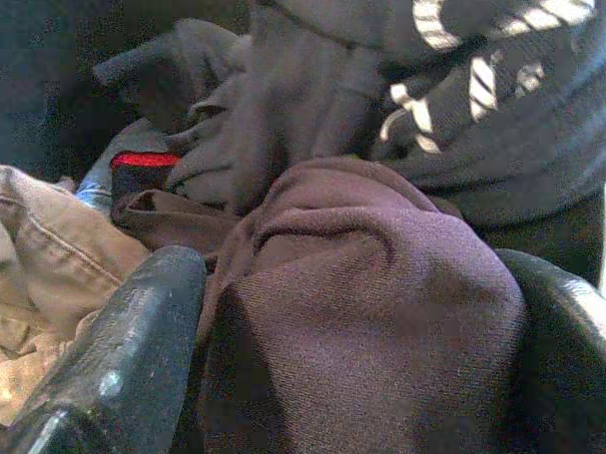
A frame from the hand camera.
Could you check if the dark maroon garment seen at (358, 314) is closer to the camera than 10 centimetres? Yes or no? Yes
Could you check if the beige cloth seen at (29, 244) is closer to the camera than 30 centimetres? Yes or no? Yes
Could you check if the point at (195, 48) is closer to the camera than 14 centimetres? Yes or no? No
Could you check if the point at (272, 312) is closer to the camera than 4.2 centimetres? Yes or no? No
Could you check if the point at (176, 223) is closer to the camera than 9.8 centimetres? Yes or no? No
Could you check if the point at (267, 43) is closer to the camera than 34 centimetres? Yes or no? Yes
